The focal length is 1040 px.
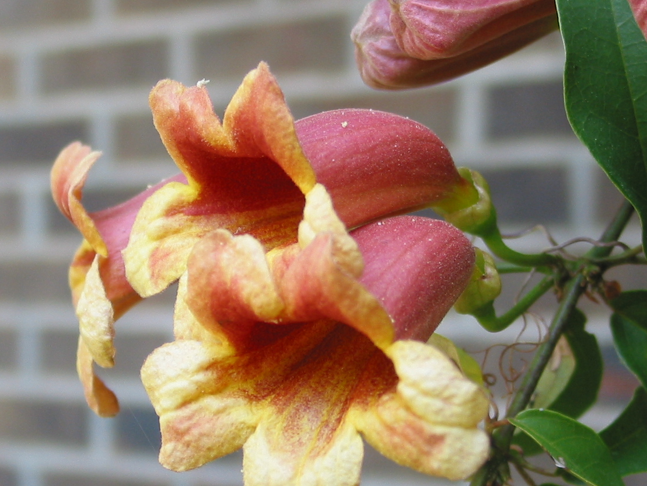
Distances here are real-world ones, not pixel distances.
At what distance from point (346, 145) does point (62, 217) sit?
843 mm

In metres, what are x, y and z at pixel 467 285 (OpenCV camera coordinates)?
(0.04, 0.01, 0.32)

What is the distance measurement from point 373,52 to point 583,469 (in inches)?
6.5

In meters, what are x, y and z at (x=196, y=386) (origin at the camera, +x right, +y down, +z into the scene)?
(-0.03, 0.04, 0.28)

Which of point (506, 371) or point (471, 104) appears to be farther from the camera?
point (471, 104)

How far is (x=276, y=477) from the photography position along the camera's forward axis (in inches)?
10.3

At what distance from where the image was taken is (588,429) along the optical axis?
0.96ft

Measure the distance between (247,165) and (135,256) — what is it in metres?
0.04

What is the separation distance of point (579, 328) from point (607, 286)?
17 mm

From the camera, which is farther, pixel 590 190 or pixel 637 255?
pixel 590 190

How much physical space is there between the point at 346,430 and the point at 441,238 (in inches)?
2.7

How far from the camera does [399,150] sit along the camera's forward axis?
1.08 ft

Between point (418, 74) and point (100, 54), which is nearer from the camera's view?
point (418, 74)

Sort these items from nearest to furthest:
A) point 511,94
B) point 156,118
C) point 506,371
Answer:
point 156,118
point 506,371
point 511,94

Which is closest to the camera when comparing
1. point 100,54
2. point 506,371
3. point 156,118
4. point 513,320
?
point 156,118

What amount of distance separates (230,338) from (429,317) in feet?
0.19

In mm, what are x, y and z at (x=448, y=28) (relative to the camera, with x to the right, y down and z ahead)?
(40, -69, 332)

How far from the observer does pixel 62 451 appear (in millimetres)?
1136

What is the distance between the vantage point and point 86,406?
1.12m

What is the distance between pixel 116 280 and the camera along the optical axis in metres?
0.35

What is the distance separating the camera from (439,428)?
0.80 ft

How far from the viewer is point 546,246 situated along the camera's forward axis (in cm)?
90

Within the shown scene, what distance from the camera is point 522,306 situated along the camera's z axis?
359mm
